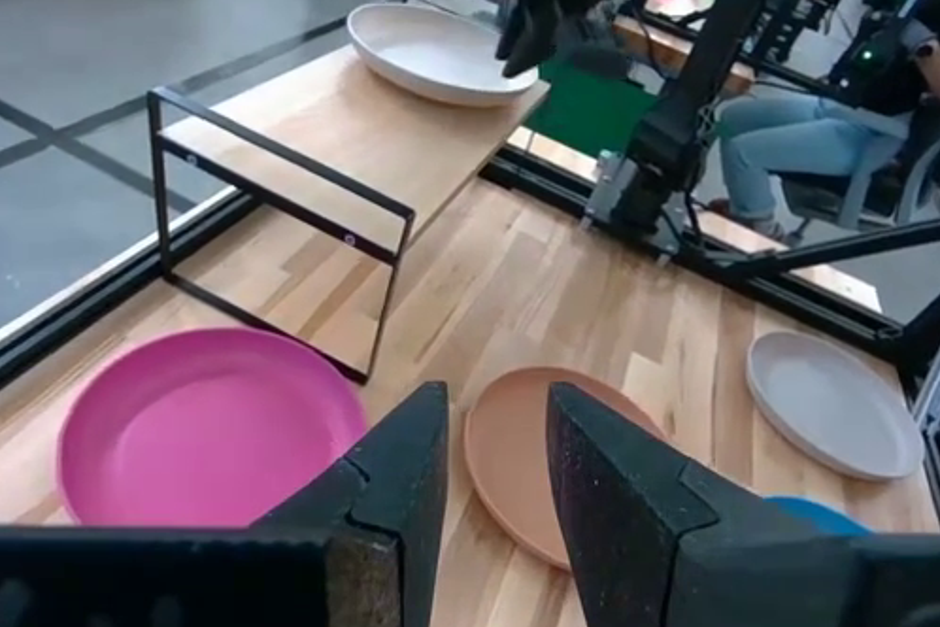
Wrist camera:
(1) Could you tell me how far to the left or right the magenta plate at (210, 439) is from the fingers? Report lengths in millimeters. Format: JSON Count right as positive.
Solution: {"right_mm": -180}
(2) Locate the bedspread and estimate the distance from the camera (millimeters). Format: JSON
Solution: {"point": null, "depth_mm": null}
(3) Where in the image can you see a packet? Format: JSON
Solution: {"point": null}
